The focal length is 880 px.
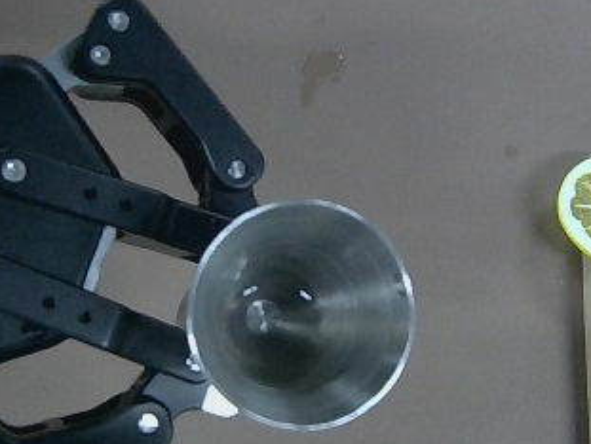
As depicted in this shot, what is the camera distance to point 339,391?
0.202 m

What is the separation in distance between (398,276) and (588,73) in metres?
0.327

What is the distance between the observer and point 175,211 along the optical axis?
226 millimetres

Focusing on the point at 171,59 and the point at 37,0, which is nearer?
the point at 171,59

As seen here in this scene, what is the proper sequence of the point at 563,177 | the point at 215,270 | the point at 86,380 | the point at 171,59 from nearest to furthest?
1. the point at 215,270
2. the point at 171,59
3. the point at 86,380
4. the point at 563,177

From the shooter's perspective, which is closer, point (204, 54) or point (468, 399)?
point (468, 399)

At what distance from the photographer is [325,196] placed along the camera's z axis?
442mm

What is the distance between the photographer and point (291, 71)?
462mm

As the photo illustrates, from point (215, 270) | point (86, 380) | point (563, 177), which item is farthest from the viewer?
point (563, 177)

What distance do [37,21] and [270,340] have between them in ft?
0.966

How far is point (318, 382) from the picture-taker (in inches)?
8.35

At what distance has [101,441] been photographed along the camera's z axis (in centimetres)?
21.5

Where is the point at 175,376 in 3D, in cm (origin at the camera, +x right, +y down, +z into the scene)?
(-3.0, 3.9, 21.9)

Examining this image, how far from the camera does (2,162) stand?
0.698ft

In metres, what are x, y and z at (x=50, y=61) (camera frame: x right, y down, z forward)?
(-0.063, -0.041, 0.228)

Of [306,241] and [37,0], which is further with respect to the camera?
[37,0]

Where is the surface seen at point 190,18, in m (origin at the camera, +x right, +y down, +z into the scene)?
(-0.055, -0.108, 0.469)

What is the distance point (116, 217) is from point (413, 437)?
23.4cm

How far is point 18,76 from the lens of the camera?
0.718 feet

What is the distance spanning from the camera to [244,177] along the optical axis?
0.235 metres

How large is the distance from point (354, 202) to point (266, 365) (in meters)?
0.225

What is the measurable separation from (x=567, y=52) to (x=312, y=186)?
0.532ft

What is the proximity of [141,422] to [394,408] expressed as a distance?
0.214 m
